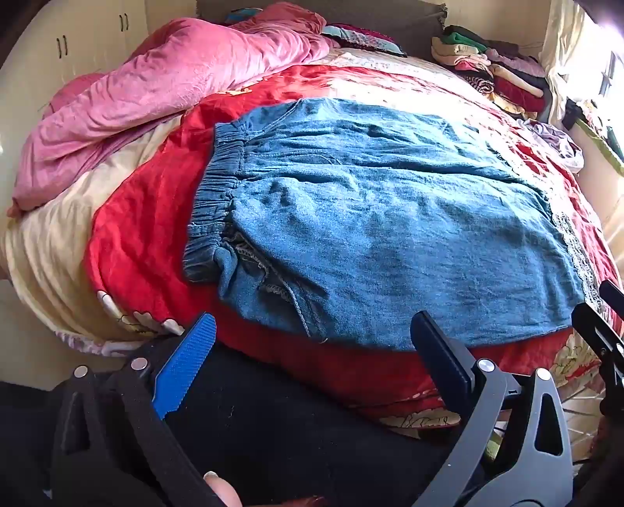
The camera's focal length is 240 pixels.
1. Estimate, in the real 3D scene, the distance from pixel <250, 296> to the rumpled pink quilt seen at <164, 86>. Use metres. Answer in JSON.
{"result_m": 0.40}
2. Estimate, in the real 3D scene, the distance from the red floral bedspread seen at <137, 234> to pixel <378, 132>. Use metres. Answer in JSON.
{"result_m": 0.29}
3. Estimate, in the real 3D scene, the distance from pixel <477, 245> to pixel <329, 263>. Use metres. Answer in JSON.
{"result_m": 0.14}
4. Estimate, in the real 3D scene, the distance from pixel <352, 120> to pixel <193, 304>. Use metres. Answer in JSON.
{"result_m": 0.26}
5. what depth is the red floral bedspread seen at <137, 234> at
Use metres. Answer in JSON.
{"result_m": 0.19}
